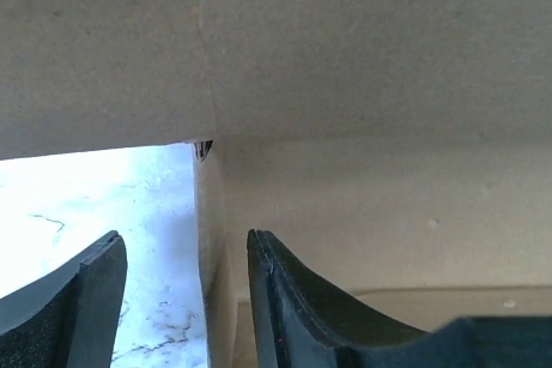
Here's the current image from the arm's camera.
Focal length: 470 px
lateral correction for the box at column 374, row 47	right
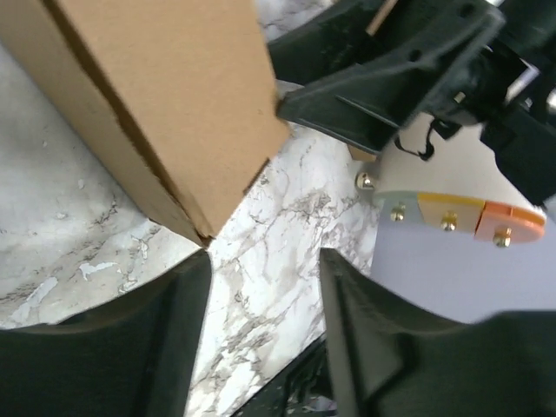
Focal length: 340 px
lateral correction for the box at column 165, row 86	left
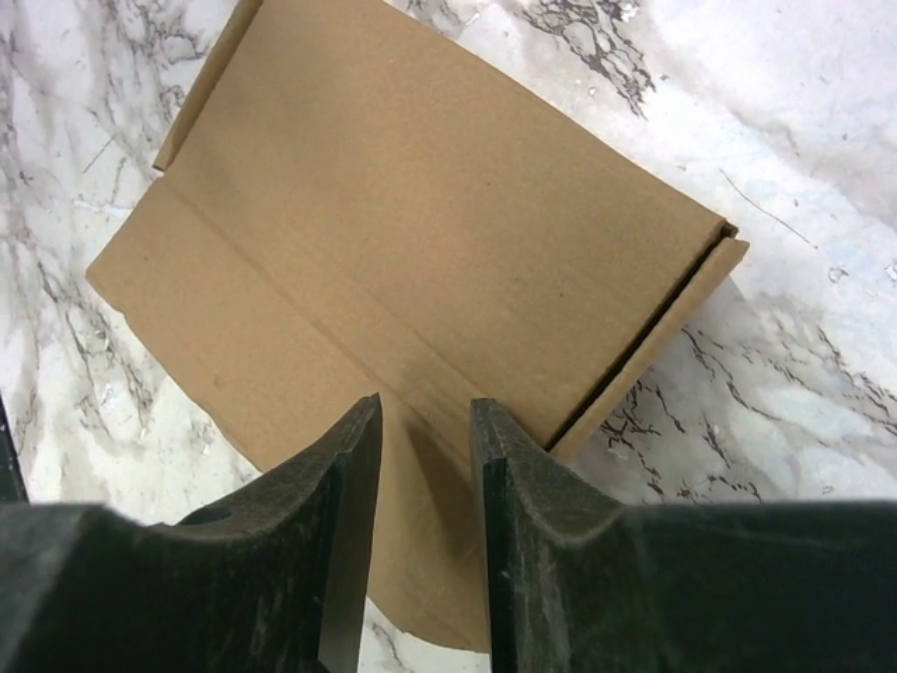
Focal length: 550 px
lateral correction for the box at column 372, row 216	left
